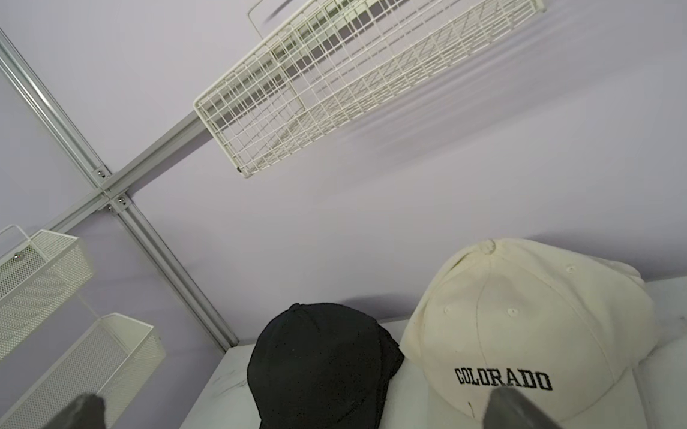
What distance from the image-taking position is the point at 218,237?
0.72 m

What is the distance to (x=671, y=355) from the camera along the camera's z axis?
39.5cm

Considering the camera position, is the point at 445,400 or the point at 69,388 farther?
the point at 69,388

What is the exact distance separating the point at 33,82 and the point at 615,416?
900 mm

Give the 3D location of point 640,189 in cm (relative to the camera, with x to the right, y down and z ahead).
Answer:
(28.8, -2.6, 44.0)

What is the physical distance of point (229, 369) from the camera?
2.557 ft

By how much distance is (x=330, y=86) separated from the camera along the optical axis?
0.47 metres

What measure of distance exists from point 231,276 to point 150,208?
20.0 centimetres

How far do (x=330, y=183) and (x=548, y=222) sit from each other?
0.864 feet

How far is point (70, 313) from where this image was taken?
64.2cm

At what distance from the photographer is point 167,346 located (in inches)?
30.67

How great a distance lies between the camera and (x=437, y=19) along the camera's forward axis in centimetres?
40.4

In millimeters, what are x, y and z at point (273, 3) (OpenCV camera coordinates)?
(-81, -223, 435)

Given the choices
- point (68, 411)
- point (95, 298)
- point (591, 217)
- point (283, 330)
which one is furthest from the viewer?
point (95, 298)

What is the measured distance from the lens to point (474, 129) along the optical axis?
0.46 metres

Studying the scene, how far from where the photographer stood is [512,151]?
460 mm

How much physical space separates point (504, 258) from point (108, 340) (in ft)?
2.06

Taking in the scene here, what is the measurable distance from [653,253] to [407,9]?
13.72 inches

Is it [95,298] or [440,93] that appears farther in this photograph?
[95,298]

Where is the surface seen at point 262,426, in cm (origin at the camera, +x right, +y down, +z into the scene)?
(-11.2, 26.2, 54.9)

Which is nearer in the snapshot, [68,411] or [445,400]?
[68,411]

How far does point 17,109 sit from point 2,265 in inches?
10.44

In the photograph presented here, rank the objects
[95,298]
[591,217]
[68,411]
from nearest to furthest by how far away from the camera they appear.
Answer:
[68,411]
[591,217]
[95,298]
